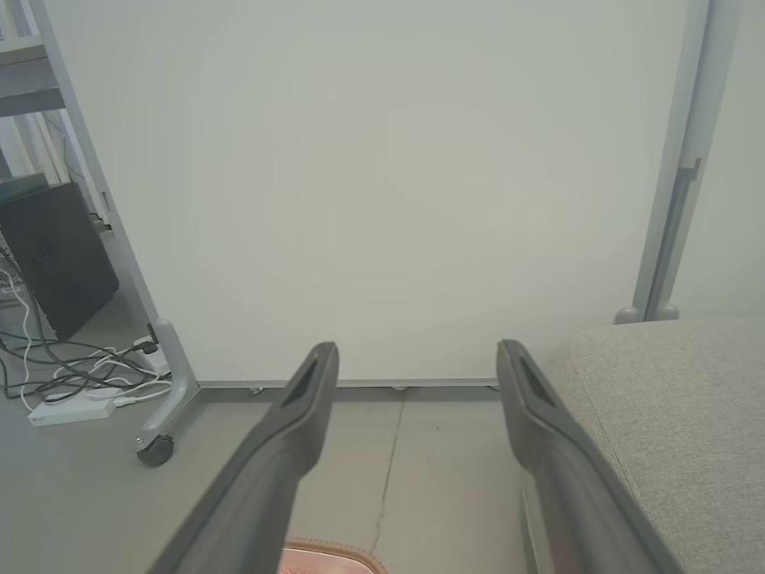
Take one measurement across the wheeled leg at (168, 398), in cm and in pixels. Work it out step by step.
Physical size ≈ 26.2 cm
Edge pixels: (157, 466), (178, 340)
Size in pixels = √((178 − 157)² + (466 − 340)²) = 128 px
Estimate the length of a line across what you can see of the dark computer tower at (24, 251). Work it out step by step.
Physical size ≈ 45.8 cm
Edge pixels: (3, 202), (63, 339)
Size in pixels = √((63 − 3)² + (339 − 202)²) = 150 px
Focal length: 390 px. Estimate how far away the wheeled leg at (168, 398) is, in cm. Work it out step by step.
Depth = focal length × physical size / size in pixels = 390 × 26.2 / 128 = 79.8 cm
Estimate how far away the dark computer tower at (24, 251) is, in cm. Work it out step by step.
Depth = focal length × physical size / size in pixels = 390 × 45.8 / 150 = 119.1 cm
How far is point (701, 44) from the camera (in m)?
0.547
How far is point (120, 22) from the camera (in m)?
0.571
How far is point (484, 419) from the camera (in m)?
0.853
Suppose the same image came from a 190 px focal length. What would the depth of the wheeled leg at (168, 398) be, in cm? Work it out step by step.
Depth = focal length × physical size / size in pixels = 190 × 26.2 / 128 = 38.9 cm
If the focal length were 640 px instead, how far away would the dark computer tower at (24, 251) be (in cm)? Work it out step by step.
Depth = focal length × physical size / size in pixels = 640 × 45.8 / 150 = 195.4 cm
